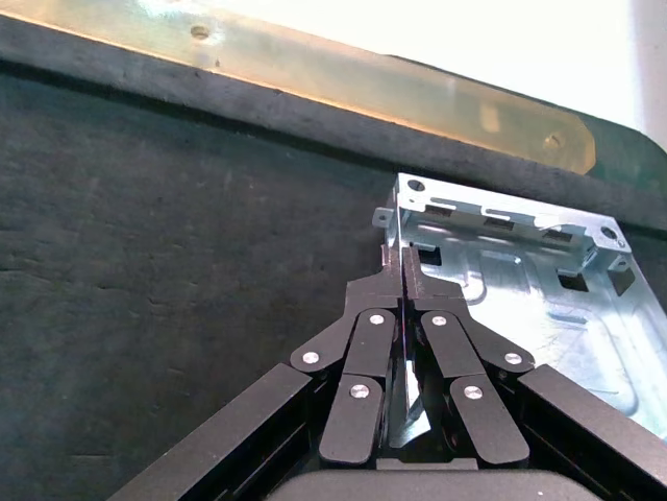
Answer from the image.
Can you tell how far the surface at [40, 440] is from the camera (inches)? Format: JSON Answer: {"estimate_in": 6.3}
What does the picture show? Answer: A black robotic gripper at the edge of a shallow silvery metal tray on a dark surface.
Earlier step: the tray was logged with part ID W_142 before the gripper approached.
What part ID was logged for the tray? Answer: W_142
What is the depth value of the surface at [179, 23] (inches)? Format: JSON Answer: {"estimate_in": 8.7}
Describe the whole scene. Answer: A black two-fingered gripper reaches in from the bottom, its fingers straddling or touching the side wall of a shallow silvery metal tray with cutouts. The tray lies on a dark, scuffed surface. Along the top runs a raised dark edge with a yellowish, brass-like strip, and beyond it is a bright white area.
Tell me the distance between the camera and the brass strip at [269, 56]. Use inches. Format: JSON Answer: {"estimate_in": 9.0}
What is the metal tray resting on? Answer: A dark, scuffed surface
